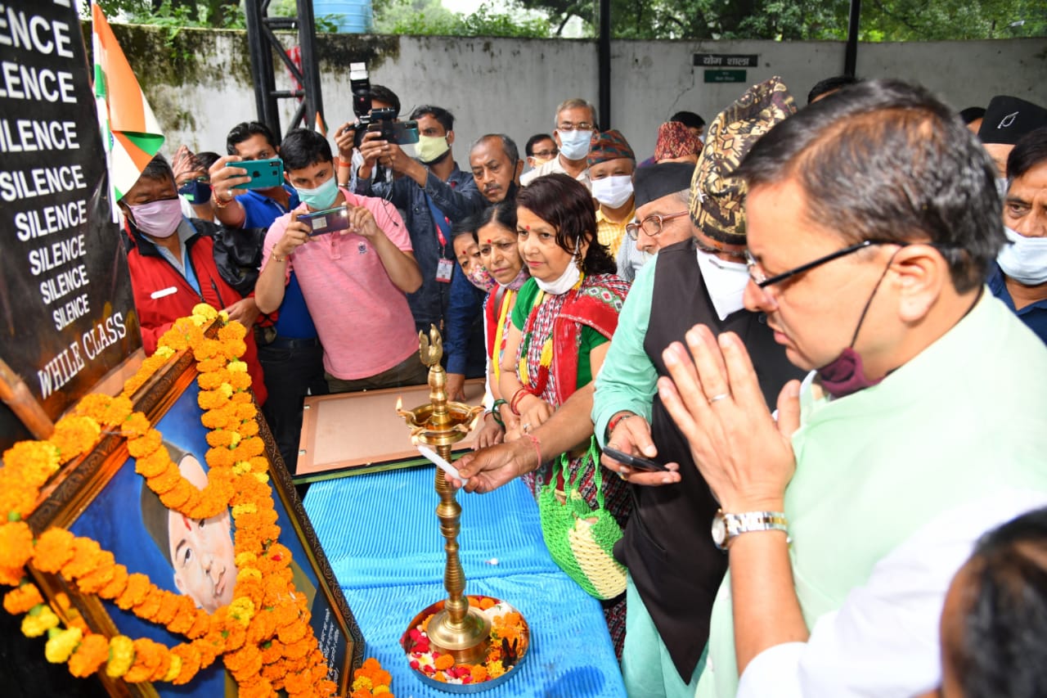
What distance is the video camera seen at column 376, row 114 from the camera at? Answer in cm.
253.1 cm
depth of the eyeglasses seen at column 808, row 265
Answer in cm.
73.9 cm
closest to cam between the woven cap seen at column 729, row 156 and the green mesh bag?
the woven cap
